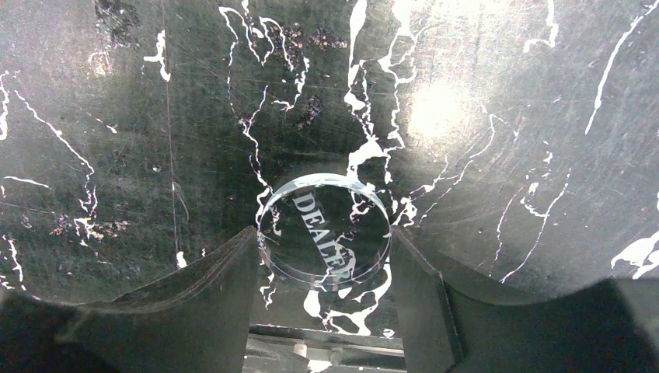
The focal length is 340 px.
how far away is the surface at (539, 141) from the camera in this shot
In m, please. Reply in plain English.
Relative to the camera, the surface at (539, 141) sits at a depth of 0.131 meters.
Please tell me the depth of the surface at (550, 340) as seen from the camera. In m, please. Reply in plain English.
The camera is separated from the surface at (550, 340) by 0.045 meters.
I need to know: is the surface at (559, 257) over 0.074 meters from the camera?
yes
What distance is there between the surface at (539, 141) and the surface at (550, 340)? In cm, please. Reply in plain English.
From the surface at (539, 141) to the surface at (550, 340) it is 10.9 centimeters.
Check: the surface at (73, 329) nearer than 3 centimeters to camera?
no
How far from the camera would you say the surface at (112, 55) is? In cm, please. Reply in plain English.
Looking through the camera, the surface at (112, 55) is about 11.5 centimeters away.
